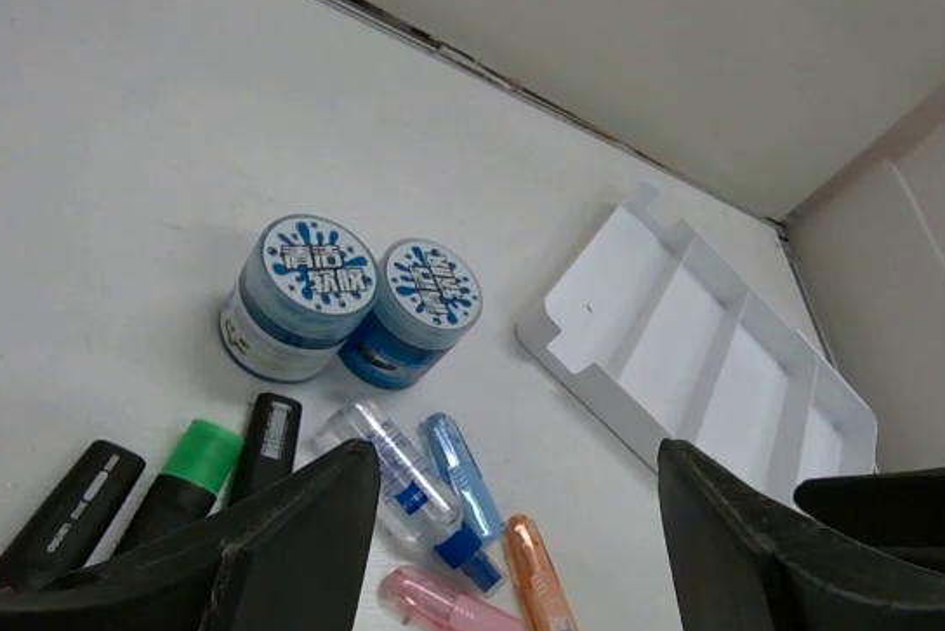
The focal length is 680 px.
<question>gripper pushed 350 mm where it points... still short of the jar lid at <431, 298>? Yes or no?</question>
<answer>no</answer>
<question>Determine the left-right offset of the round jar at <304, 289> from the fingertips. Use millimeters. Roughly is fine. Digits only. Count left as positive.</question>
<answer>110</answer>
<question>Tell me the along-axis distance from the gripper's tips to the round jar at <304, 289>. Use millimeters. Roughly is fine. Digits only.</question>
<answer>160</answer>
<question>Quick one: lateral offset from the jaws to the jar lid at <431, 298> in millimeters? Roughly is fine. Digits only. Use signs: + is left.</question>
<answer>55</answer>
